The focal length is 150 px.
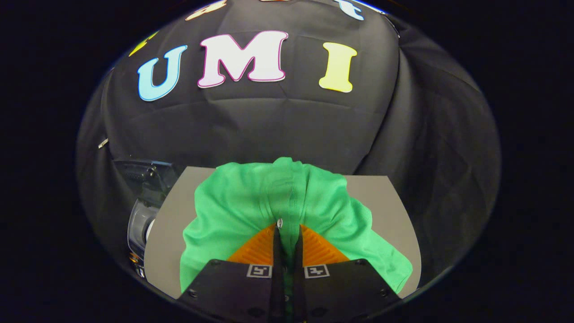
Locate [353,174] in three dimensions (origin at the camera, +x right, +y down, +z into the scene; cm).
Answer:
(40.1, 5.2, 88.3)

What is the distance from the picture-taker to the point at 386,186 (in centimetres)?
20.5

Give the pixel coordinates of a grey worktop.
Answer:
[172, 233]

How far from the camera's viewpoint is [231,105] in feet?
1.72

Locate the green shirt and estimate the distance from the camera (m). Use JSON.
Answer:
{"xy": [251, 197], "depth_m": 0.159}

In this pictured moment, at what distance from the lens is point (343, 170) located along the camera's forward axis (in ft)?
2.81

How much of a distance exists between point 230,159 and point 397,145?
0.87m

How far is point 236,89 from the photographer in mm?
484

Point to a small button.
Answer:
(280, 222)

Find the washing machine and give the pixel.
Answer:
(141, 211)

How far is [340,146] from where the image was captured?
73.7 cm

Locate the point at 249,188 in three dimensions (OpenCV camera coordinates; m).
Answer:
(-0.049, 0.029, 0.169)

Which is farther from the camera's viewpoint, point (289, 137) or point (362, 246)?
point (289, 137)

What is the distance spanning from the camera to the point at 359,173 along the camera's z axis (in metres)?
0.83

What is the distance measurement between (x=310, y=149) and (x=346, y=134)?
20.8cm

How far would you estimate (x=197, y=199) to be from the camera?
146 millimetres

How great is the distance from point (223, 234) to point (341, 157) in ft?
2.51

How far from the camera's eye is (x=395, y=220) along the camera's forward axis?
153mm

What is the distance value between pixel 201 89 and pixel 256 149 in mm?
424

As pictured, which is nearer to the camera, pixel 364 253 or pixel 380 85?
pixel 364 253

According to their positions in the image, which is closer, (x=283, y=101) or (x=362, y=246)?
(x=362, y=246)
